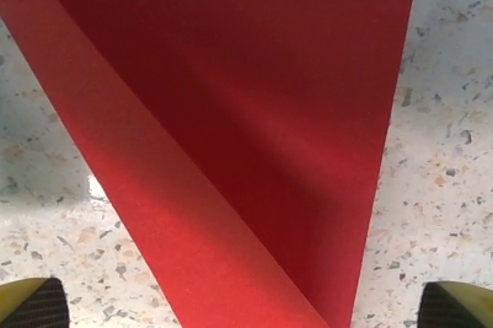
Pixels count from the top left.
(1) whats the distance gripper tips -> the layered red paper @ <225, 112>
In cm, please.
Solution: roughly 3.8 cm
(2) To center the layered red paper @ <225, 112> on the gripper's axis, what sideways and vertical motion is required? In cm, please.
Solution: 0.4 cm to the left, 3.0 cm up
